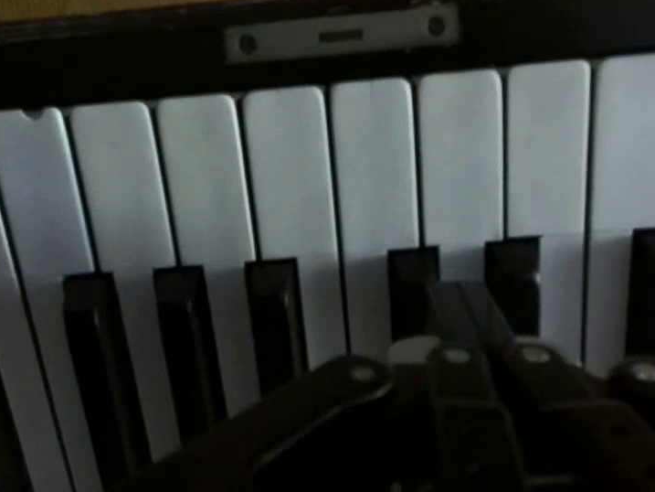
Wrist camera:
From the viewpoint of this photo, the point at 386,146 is 18.4 centimetres away.
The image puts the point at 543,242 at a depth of 19.2 centimetres.
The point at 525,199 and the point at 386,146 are 4.2 centimetres apart.
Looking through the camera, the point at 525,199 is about 18.8 centimetres away.
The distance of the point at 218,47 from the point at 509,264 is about 10.5 centimetres.
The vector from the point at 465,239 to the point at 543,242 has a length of 2.2 centimetres.
